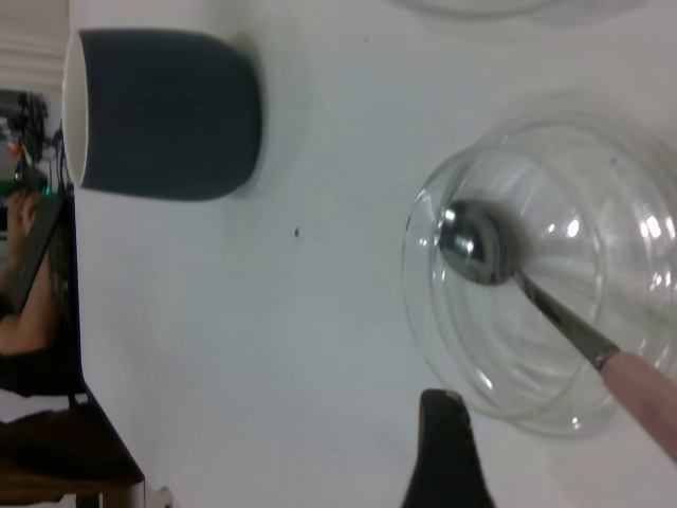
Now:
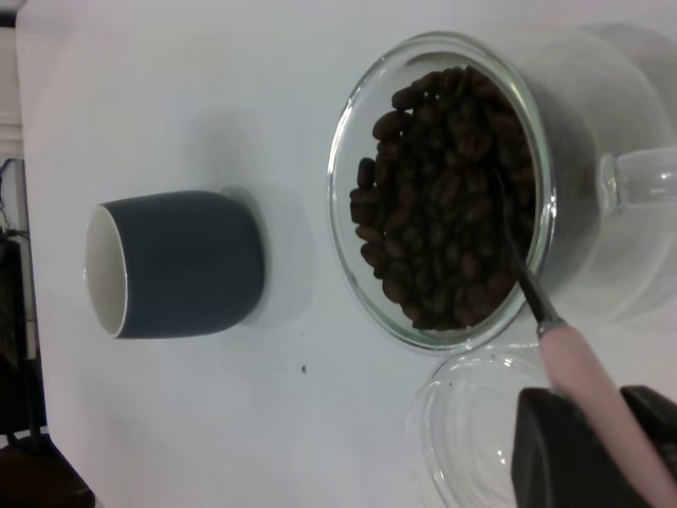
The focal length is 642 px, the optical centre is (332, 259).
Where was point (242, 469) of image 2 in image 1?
[235, 371]
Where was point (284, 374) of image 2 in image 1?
[276, 248]
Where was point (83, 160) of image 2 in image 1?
hidden
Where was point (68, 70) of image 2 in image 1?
out of view
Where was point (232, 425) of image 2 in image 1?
[227, 324]
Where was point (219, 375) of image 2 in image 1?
[217, 268]
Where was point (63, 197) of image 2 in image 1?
hidden
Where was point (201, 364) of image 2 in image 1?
[202, 261]
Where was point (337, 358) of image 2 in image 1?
[330, 211]
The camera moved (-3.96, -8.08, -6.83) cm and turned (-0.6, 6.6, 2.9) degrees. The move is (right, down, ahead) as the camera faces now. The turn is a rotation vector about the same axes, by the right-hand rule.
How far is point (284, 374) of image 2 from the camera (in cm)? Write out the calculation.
Same point in image 1: (276, 248)
Lens distortion: small
Without the rotation = (276, 248) rotated by (0.6, -6.6, -2.9) degrees = (200, 246)
Disparity in y = 246 - 374 = -128 px
Pixels from centre = 246 - 259 = -13 px
Depth = (focal length · move down - pixels from centre · move ahead) / disparity = (642 · (-8.08) - (-13) · (-6.83)) / (-128) = (-5187.36 - 88.79) / (-128) = -5276.15 / (-128) = 41.2 cm
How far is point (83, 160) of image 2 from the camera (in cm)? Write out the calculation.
Same point in image 1: hidden, so can't triangulate
Estimated depth ≈ 70.5 cm
